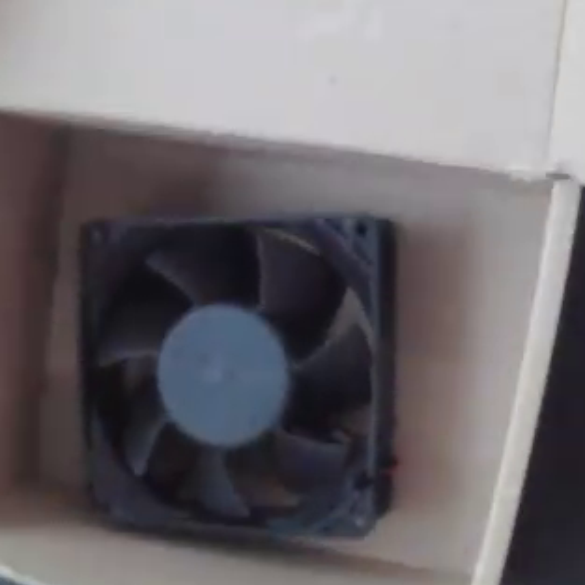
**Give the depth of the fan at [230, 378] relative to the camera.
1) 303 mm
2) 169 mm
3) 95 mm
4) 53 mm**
1

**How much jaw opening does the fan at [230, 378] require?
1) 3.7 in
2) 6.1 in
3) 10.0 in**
1

